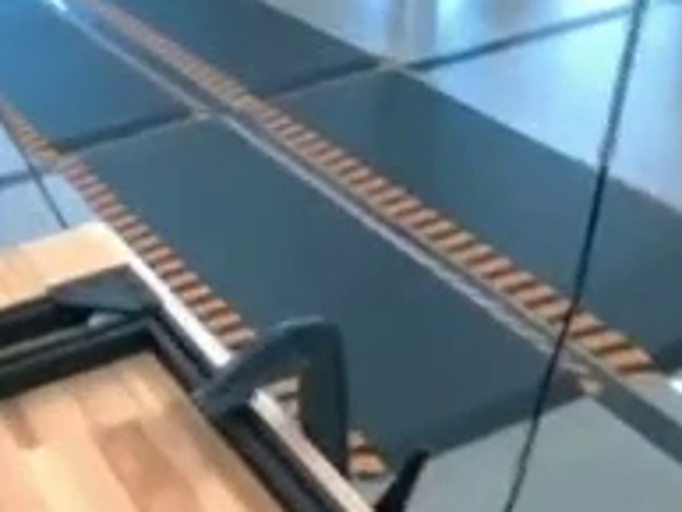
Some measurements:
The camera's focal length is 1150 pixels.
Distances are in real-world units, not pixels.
The distance of the spot at 439,298 from the spot at 655,481 is about 0.6 m.
In terms of distance to the camera, between the spot at 655,481 and the spot at 411,143 the larger belongs to the spot at 411,143.
The camera sees the spot at 528,386 at a depth of 2.1 m.
In this photo, of the spot at 369,429 and the spot at 591,160, the more distant one is the spot at 591,160.
By my estimate, the spot at 439,298 is 2.4 m from the camera.
Along the camera's viewing axis, the spot at 104,443 is 0.7 m out.
The 3D distance between the spot at 104,443 and the spot at 591,160 comes to 2.4 m.
